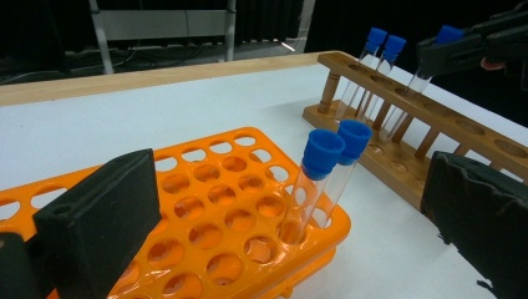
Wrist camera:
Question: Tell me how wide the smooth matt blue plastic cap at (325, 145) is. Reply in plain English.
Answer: It measures about 0.6 inches.

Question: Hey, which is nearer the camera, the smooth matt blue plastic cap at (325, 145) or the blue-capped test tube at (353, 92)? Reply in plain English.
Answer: The smooth matt blue plastic cap is in front.

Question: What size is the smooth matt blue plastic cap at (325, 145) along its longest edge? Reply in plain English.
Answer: close to 0.9 inches

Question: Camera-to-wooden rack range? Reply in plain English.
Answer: 11.3 inches, roughly.

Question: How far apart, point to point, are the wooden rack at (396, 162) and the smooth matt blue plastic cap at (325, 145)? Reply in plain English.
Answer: I'd say 8.1 inches.

